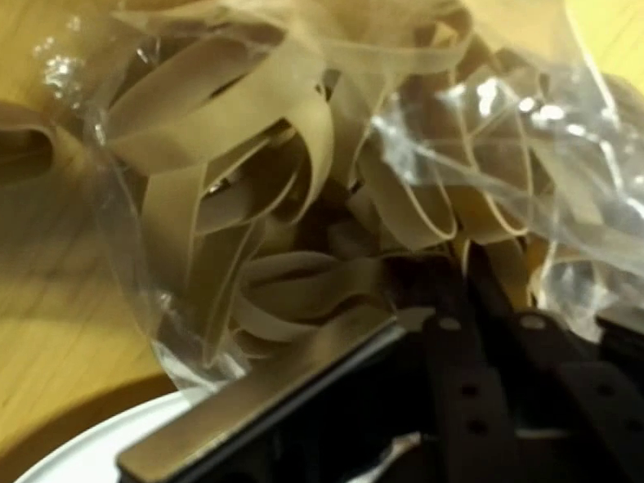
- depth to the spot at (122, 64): 0.153 m
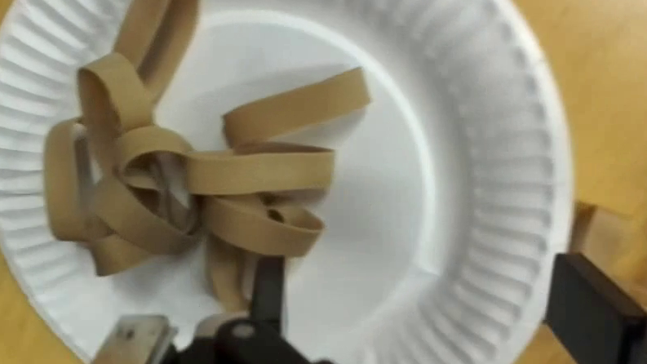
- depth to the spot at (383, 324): 0.248 m
